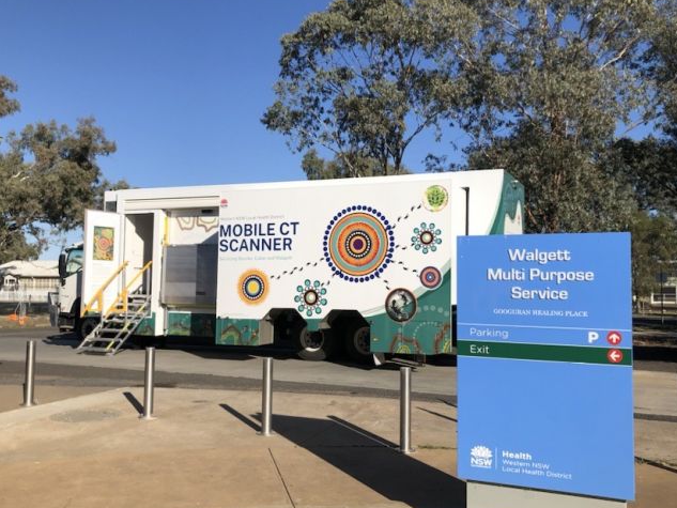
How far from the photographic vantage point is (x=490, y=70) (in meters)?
21.5

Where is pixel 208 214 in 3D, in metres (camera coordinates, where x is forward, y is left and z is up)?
(15.92, 3.06, 0.93)

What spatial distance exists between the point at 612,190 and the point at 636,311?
39650 mm

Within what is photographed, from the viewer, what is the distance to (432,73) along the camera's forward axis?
24.5m

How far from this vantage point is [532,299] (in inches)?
171

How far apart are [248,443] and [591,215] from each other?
1579cm

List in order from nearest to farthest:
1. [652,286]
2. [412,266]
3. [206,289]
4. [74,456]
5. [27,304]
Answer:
[74,456] → [412,266] → [206,289] → [27,304] → [652,286]

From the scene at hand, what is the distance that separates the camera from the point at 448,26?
72.9 ft

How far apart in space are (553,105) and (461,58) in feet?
15.5

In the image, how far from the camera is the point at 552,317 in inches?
168

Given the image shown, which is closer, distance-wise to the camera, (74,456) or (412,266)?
(74,456)

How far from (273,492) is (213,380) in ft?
22.1

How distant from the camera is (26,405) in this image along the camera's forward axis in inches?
353

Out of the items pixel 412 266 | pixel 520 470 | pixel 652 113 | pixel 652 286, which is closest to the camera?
pixel 520 470

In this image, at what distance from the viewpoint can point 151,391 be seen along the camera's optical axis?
329 inches

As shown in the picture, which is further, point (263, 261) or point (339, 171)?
point (339, 171)

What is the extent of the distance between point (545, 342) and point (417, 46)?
2220cm

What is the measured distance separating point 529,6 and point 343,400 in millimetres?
16478

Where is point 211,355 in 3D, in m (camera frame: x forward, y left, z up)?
(15.94, 2.98, -2.38)

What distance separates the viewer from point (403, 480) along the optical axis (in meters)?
5.80

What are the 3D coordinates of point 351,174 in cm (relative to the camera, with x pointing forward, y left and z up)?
(2934, -56, 344)

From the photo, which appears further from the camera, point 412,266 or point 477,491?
point 412,266

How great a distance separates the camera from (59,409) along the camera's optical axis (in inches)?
345
